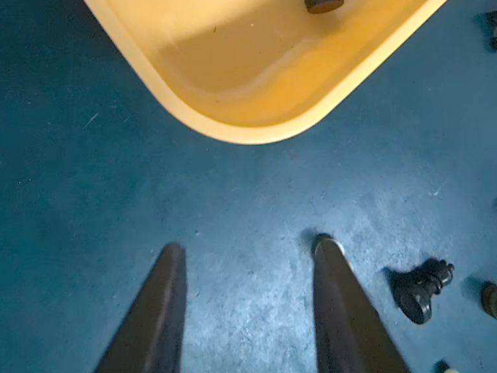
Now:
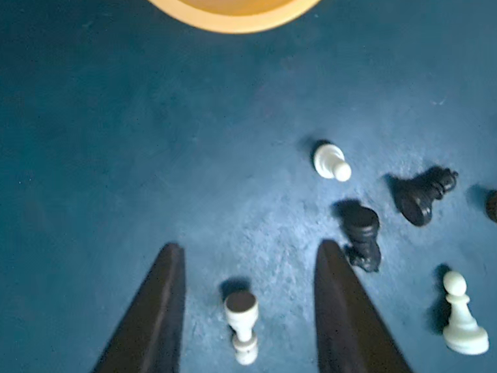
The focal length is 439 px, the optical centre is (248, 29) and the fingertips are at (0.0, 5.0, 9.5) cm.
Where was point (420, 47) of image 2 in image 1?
[415, 138]
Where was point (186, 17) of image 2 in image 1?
[196, 123]
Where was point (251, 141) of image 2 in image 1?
[254, 236]
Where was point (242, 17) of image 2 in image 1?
[251, 129]
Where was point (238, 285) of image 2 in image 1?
out of view
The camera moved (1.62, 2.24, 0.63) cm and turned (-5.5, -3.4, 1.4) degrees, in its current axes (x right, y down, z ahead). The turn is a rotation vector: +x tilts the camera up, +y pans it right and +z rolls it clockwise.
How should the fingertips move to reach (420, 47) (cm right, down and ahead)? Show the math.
In image 1: (415, 138)
Lens distortion: small, but non-square pixels can throw off triangulation
Depth by eye ≈ 24.2 cm
Right of the camera = (x - centre x) * depth / focal length = (420 - 248) * 24.2 / 439 = 9.5 cm
Down from the camera = (y - centre y) * depth / focal length = (47 - 29) * 24.2 / 439 = 1.0 cm
Offset = (right, down, depth) - fingertips = (9.5, 1.0, 24.2) - (0.0, 5.0, 9.5) = (9.5, -4.0, 14.7) cm
Between the fingers? no
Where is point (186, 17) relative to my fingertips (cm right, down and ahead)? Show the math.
In image 1: (196, 123)
Lens distortion: small, but non-square pixels can throw off triangulation
Depth by eye ≈ 15.3 cm
Right of the camera = (x - centre x) * depth / focal length = (186 - 248) * 15.3 / 439 = -2.2 cm
Down from the camera = (y - centre y) * depth / focal length = (17 - 29) * 15.3 / 439 = -0.4 cm
Offset = (right, down, depth) - fingertips = (-2.2, -0.4, 15.3) - (0.0, 5.0, 9.5) = (-2.2, -5.4, 5.8) cm
Between the fingers? no
